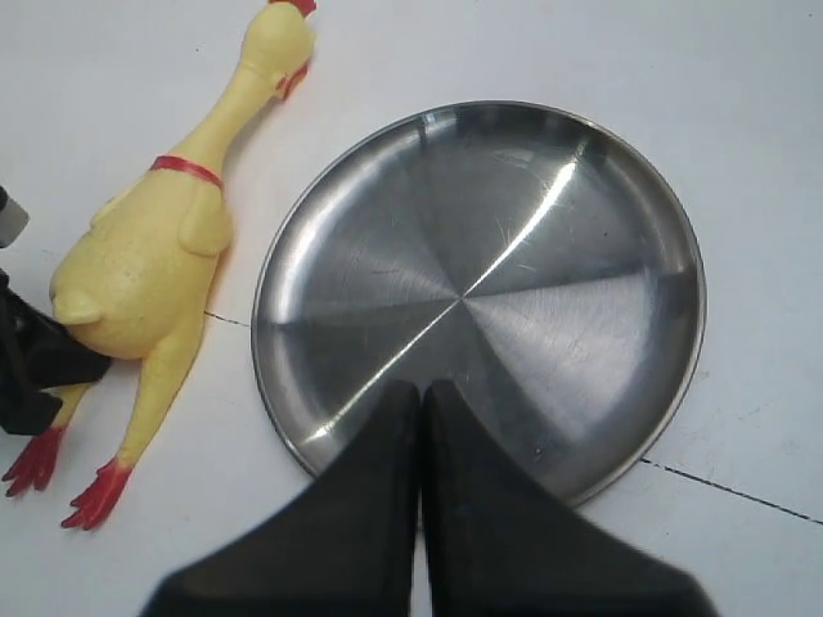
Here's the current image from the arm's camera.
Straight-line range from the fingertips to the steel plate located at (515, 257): 282 millimeters.
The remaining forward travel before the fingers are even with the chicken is 262 millimeters.
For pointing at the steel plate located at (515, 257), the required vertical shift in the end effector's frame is down.
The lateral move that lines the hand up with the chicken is 158 millimeters to the left.
